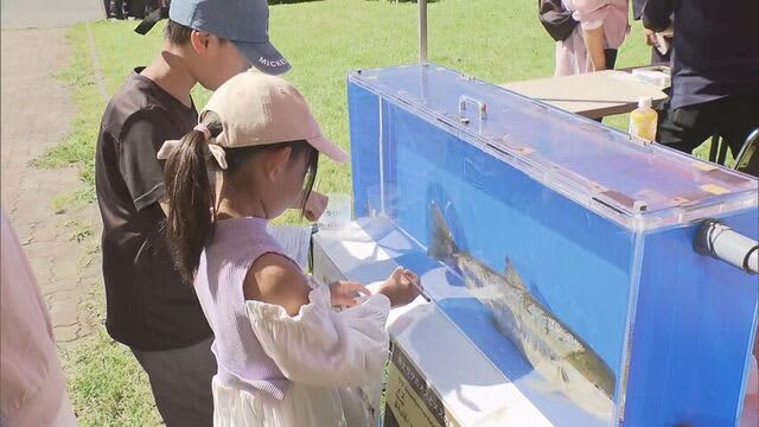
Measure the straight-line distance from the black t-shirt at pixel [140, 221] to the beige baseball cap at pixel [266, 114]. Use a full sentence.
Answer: Measured point to point, the black t-shirt at pixel [140, 221] and the beige baseball cap at pixel [266, 114] are 0.5 m apart.
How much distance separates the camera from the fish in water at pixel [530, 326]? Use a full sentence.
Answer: Seen from the camera, the fish in water at pixel [530, 326] lies at a depth of 1.9 m.
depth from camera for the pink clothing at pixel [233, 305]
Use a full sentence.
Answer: The camera is separated from the pink clothing at pixel [233, 305] by 1.8 m.
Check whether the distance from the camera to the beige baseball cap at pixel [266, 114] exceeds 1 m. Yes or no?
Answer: Yes
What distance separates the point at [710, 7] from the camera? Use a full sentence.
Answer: From the lens, the point at [710, 7] is about 2.9 m away.
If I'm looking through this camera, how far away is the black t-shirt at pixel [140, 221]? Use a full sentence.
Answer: The black t-shirt at pixel [140, 221] is at a depth of 2.2 m.
